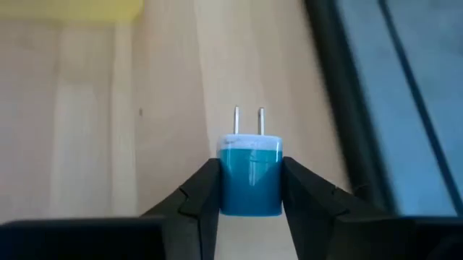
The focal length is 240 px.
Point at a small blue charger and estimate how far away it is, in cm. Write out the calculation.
Position in the image: (249, 152)
Edge pixels: (219, 160), (280, 162)
Size in pixels = sqrt((280 - 219)^2 + (162 - 160)^2) = 61 px
Actual size: about 2.6 cm
Depth = focal length * actual size / size in pixels = 240 * 2.6 / 61 = 10.2 cm
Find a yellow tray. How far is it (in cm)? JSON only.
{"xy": [100, 14], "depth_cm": 15.5}
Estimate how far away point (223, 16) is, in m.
0.190
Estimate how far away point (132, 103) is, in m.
0.156
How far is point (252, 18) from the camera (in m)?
0.196
